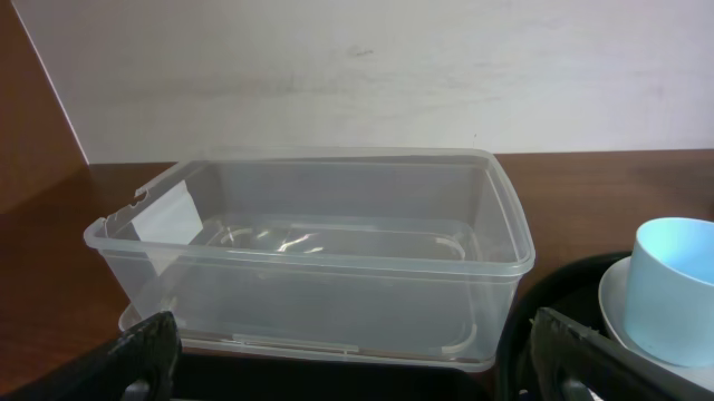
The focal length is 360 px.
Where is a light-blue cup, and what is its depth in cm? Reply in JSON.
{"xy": [671, 282], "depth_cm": 22.5}
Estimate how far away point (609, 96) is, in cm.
55.6
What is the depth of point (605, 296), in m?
0.291
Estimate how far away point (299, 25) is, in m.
0.537
